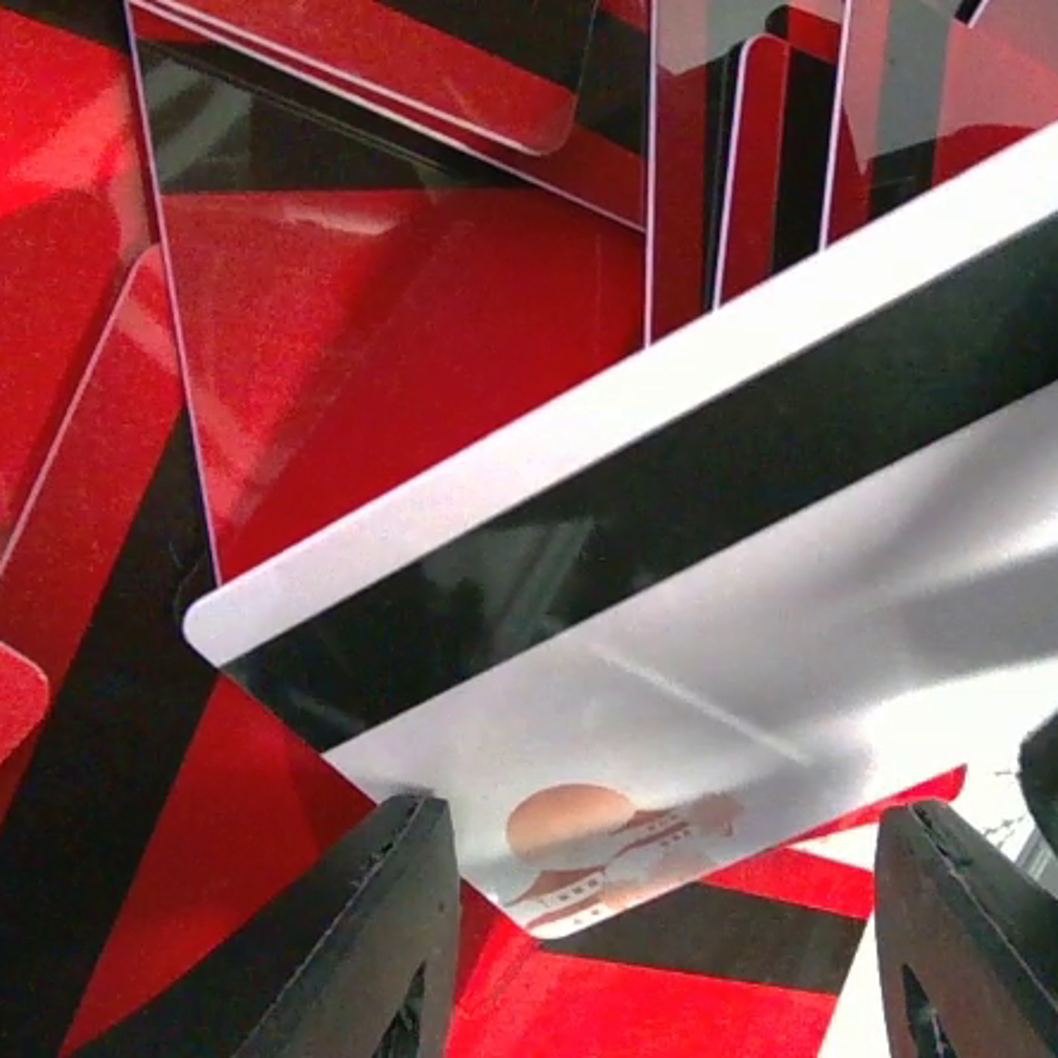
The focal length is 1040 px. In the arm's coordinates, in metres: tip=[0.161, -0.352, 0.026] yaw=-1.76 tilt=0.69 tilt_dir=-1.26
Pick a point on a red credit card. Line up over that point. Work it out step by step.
Red credit card: at (768, 237)
Spot straight below the gripper: (648, 841)
Gap right in the picture ≈ 0.019 m
Gap up in the picture ≈ 0.058 m
Picture right, in the arm's axes = (cos(yaw), sin(yaw)) = (cos(-1.76), sin(-1.76)) = (-0.188, -0.982)
Picture up, in the arm's axes = (-sin(yaw), cos(yaw)) = (0.982, -0.188)
Move = gap right × picture right + gap up × picture up = 0.019 × (-0.188, -0.982) + 0.058 × (0.982, -0.188) = (0.053, -0.030) m
Target = tip + move = (0.161, -0.352) + (0.053, -0.030) = (0.214, -0.382) m
Length of the move = √(0.053² + (-0.030)²) = 0.061 m
Lined up before the move (within 0.02 m)? 0.061 ≥ 0.02, so no
